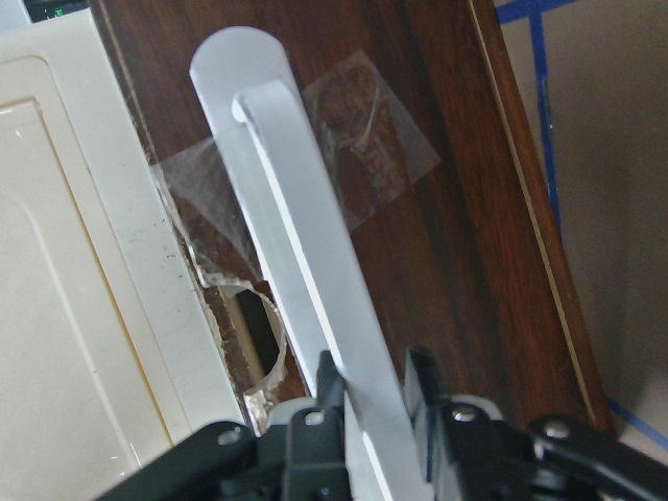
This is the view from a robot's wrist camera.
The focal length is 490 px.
I want to know how far the white bar near [304, 219] is from the point at [166, 185].
Approx. 10.6 cm.
Compute the norm of the vector from the point at [138, 130] to the point at [335, 156].
Approx. 9.7 cm.
Camera-to-point at [605, 262] range?
Approx. 27.2 cm.
What's the distance between the point at [605, 262] and the point at [638, 384]?
Approx. 7.4 cm.
Depth reading at the white bar near [304, 219]?
Approx. 13.7 cm.
Does the point at [104, 235] sit beyond the 20 cm mark from the camera? (Y/N)
Y.
Compute the norm of the vector from the point at [68, 464] to the point at [104, 235].
Approx. 13.0 cm.
Which is further off, the point at [166, 185] or the point at [68, 464]?
The point at [68, 464].
